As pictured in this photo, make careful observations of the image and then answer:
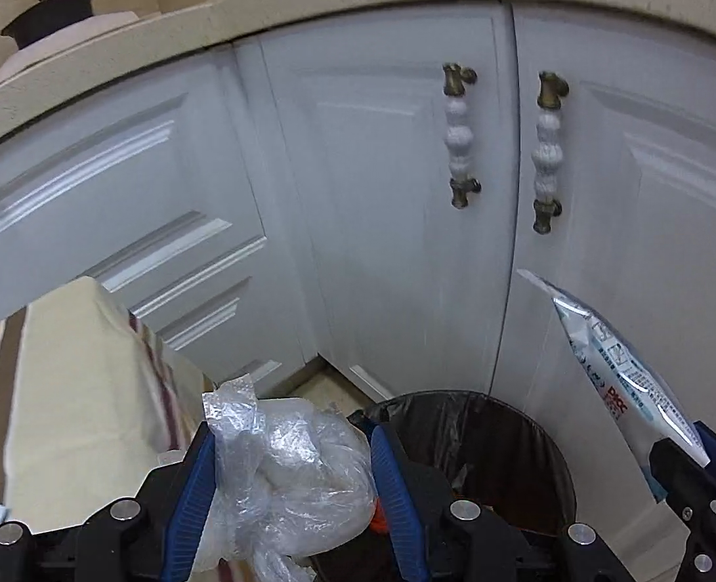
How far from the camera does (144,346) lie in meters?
0.250

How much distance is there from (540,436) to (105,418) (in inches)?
15.58

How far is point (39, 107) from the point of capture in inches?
12.53

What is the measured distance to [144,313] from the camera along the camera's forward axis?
54.6 cm

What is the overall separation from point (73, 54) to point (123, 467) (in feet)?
1.473

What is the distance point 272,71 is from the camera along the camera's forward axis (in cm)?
45.4

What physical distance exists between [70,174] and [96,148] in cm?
4.6

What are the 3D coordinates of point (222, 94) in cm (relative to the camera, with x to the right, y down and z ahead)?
(-17.7, -28.0, 49.5)

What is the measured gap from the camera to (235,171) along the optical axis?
561mm

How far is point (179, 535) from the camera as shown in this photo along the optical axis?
64mm

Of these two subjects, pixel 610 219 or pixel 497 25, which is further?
pixel 610 219

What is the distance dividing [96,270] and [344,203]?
34.6 cm

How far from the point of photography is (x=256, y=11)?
0.366 m

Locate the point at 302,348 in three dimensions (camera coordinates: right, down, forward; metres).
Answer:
(-0.112, 0.116, 0.816)

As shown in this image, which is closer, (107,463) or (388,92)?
(107,463)

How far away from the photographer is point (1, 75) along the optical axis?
306mm

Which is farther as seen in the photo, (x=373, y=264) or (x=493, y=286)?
(x=373, y=264)
